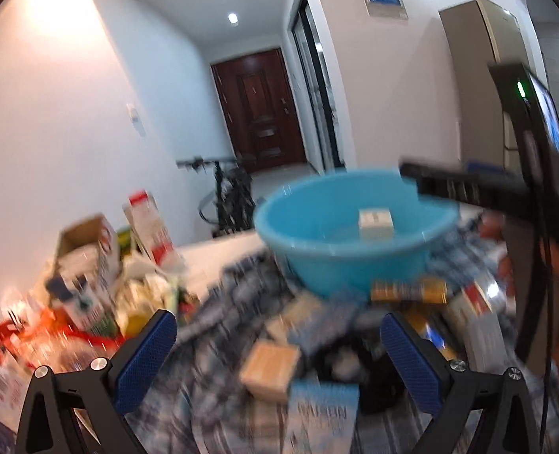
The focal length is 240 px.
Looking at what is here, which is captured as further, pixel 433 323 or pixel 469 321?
pixel 433 323

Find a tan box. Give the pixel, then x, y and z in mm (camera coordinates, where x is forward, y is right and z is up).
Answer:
(270, 367), at (203, -8, -134)

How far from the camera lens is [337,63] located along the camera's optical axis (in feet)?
4.060

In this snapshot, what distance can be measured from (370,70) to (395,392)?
1.645 metres

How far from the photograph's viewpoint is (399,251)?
199 mm

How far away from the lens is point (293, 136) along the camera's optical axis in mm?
3826

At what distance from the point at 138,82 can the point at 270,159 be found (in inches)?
115.79

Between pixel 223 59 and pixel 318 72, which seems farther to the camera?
pixel 223 59

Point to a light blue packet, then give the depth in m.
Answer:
(320, 428), 0.134 m

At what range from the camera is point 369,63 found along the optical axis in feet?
3.978

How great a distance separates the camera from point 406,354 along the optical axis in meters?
0.076

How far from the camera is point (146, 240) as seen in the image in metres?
0.433

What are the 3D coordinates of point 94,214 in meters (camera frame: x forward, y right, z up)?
(0.750, -0.724, 0.062)

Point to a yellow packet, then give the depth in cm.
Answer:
[408,290], 21.4 cm

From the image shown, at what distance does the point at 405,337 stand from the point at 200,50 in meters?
3.966

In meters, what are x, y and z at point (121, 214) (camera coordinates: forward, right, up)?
(0.929, -0.711, 0.066)

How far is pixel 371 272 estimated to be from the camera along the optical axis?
0.240 metres

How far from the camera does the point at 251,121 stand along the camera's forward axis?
3.699 m

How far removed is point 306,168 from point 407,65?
8.932 feet

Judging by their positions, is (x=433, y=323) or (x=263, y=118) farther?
(x=263, y=118)
